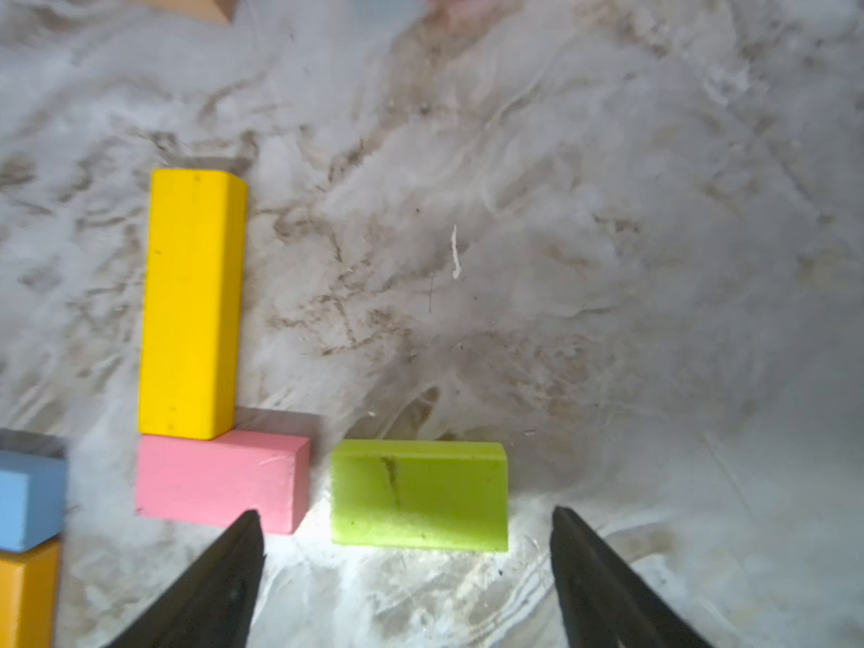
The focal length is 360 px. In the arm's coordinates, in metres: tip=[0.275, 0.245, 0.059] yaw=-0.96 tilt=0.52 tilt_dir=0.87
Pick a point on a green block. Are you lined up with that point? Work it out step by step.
Green block: at (417, 492)
Going straight down, the gripper lands at: (422, 488)
Error right in the picture ≈ -0.001 m
Error up in the picture ≈ -0.002 m
Picture right, in the arm's axes = (cos(yaw), sin(yaw)) = (cos(-0.96), sin(-0.96)) = (0.574, -0.819)
Picture up, in the arm's axes = (-sin(yaw), cos(yaw)) = (0.819, 0.574)
Move = error right × picture right + error up × picture up = -0.001 × (0.574, -0.819) + (-0.002) × (0.819, 0.574) = (-0.002, 0.000) m
Target = tip + move = (0.275, 0.245) + (-0.002, 0.000) = (0.273, 0.245) m
Length of the move = √((-0.002)² + 0.000²) = 0.002 m
Lined up (within 0.02 m)? 0.002 < 0.02, so yes
